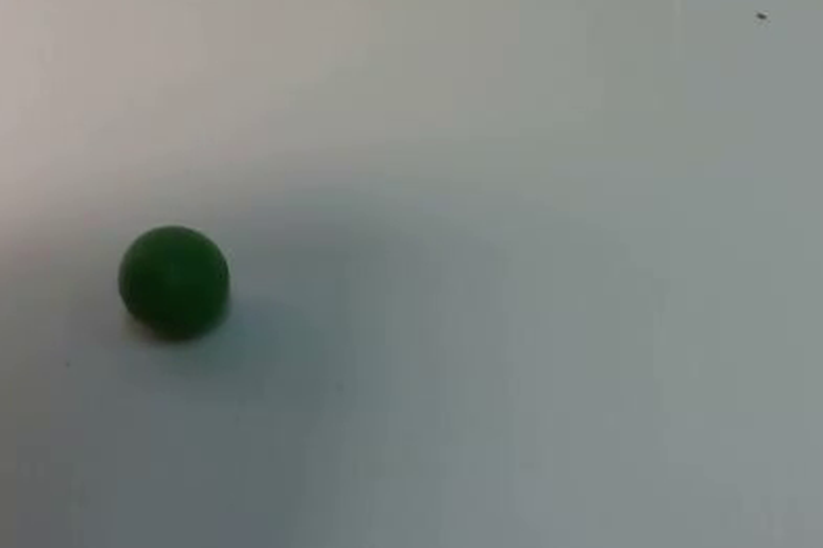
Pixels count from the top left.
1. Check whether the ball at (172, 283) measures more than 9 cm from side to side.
no
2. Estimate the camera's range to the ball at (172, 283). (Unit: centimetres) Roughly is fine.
The ball at (172, 283) sits about 50 cm away.
